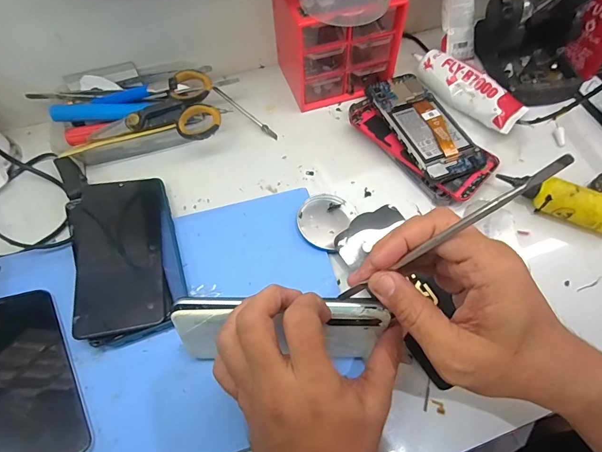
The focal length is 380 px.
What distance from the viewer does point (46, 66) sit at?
43.3 cm

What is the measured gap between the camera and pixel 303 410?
0.722 feet

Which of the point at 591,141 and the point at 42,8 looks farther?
the point at 591,141

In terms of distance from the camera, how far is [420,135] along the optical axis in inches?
16.40

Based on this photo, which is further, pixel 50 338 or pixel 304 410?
pixel 50 338

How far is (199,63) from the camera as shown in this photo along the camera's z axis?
0.493 metres

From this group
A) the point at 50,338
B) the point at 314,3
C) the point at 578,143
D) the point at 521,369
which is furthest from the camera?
the point at 578,143

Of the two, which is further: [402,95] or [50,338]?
[402,95]

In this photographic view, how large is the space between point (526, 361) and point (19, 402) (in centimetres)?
34.5

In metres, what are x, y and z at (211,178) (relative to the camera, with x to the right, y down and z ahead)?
(-0.100, -0.053, 0.431)

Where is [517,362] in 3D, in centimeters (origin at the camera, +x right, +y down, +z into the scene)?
(11.7, 7.3, 20.2)

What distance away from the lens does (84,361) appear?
1.085 feet

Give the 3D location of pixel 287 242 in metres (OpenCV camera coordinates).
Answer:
(-0.013, 0.016, 0.384)

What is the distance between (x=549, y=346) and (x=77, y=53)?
51.7cm

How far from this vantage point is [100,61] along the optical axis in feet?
1.464

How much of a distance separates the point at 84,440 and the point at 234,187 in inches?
10.08

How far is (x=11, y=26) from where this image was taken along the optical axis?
0.397m

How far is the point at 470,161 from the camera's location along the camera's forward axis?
0.396 metres

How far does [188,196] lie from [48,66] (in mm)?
217

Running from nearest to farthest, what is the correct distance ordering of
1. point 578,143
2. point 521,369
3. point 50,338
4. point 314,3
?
point 521,369 < point 50,338 < point 314,3 < point 578,143

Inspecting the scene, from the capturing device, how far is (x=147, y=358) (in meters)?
0.330

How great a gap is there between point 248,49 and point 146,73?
131mm

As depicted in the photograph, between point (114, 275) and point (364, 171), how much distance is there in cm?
27.2
